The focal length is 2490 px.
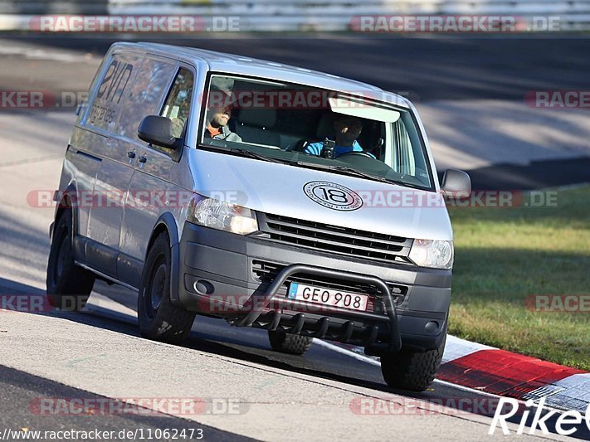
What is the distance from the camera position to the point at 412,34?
7024cm

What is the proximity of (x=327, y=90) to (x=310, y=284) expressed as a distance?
119 inches

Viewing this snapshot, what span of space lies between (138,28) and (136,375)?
4891cm

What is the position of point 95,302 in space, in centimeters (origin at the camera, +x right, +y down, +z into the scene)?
(-189, 77, 2358)

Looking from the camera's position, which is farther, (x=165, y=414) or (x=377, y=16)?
(x=377, y=16)

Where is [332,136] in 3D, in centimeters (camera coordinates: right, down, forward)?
(27, -62, 1825)

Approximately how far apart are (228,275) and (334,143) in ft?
8.91

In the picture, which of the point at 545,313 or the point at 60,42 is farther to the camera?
the point at 60,42

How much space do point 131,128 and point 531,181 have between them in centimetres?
2340

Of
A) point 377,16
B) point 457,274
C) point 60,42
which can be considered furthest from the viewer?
point 377,16

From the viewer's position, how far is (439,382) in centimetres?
1920

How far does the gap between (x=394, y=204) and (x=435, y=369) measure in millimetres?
1272

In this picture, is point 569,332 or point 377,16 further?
point 377,16

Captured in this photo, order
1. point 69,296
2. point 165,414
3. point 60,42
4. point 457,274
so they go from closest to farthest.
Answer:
point 165,414 < point 69,296 < point 457,274 < point 60,42

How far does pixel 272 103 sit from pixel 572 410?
314 cm

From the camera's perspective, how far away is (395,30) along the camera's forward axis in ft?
233

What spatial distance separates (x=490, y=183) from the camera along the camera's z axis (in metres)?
40.6

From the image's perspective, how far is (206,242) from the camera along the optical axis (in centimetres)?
1578

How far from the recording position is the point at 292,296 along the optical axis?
15797 millimetres

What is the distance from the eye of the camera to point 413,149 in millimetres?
18622

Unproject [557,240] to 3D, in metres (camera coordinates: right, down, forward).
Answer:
(3.47, 0.25, 32.89)

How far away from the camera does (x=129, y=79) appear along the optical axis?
20.1m

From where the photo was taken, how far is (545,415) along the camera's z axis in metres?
16.7
